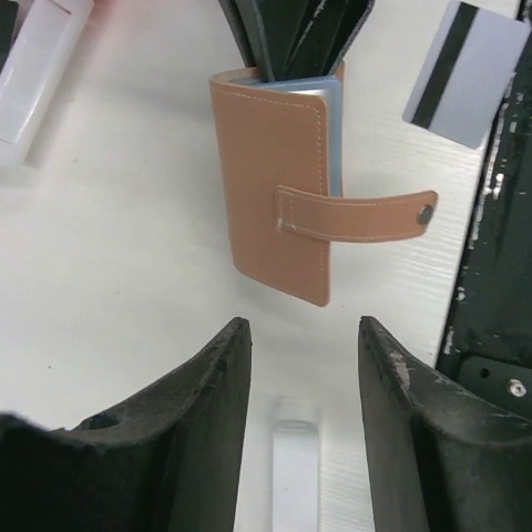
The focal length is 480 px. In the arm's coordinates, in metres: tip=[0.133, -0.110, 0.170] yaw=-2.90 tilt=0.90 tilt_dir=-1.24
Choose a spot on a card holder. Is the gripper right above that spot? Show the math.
Card holder: at (287, 221)
Where the gripper would land: (335, 298)
Gap right in the picture: about -0.016 m
Gap up in the picture: about 0.041 m
Picture right, in the arm's axes = (cos(yaw), sin(yaw)) = (cos(-2.90), sin(-2.90)) = (-0.971, -0.239)
Picture up, in the arm's axes = (-sin(yaw), cos(yaw)) = (0.239, -0.971)
Move = gap right * picture right + gap up * picture up = -0.016 * (-0.971, -0.239) + 0.041 * (0.239, -0.971) = (0.025, -0.036) m
New position = tip + move = (0.133, -0.110) + (0.025, -0.036) = (0.158, -0.146) m
Length of the move = sqrt(0.025^2 + (-0.036)^2) = 0.044 m
Lined up (within 0.02 m)? 0.044 >= 0.02, so no
